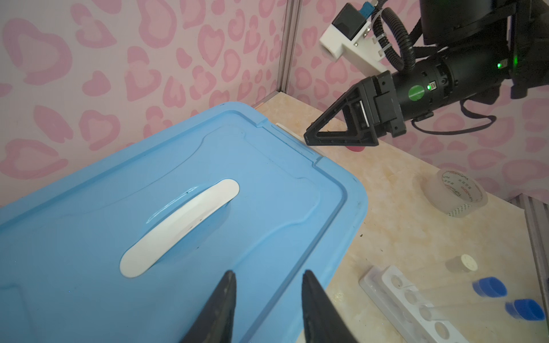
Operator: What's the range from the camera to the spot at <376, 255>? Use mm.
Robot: 355 mm.
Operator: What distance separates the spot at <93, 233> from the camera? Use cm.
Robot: 16.3 cm.
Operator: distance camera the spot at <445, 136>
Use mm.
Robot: 522 mm.
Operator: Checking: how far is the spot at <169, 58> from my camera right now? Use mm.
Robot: 358 mm.
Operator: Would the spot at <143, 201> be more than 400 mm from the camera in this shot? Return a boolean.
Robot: False
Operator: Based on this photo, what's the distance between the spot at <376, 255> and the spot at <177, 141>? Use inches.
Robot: 15.0 in.
